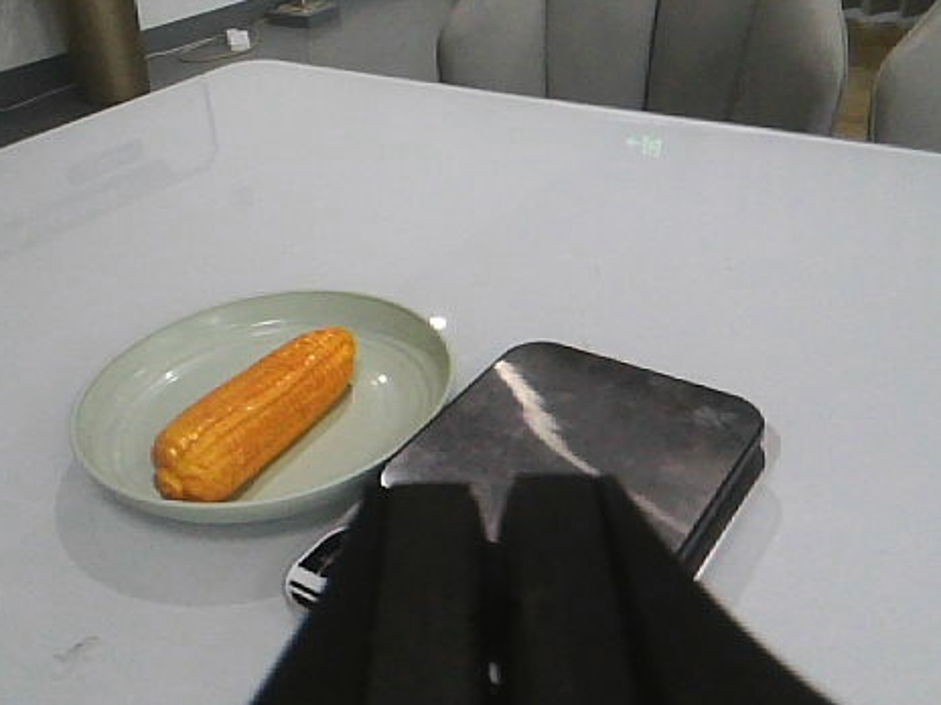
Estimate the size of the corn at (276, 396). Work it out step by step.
Physical size ≈ 13.0 cm
Opposite edges: (160, 492), (351, 336)
Apparent size = √((351 - 160)² + (492 - 336)²) = 247 px
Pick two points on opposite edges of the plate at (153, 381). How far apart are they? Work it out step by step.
Physical size ≈ 19.1 cm
Opposite edges: (84, 467), (444, 347)
Apparent size = √((444 - 84)² + (467 - 347)²) = 379 px
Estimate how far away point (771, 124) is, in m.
1.093
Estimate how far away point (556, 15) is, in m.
1.240
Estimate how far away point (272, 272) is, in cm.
70.2
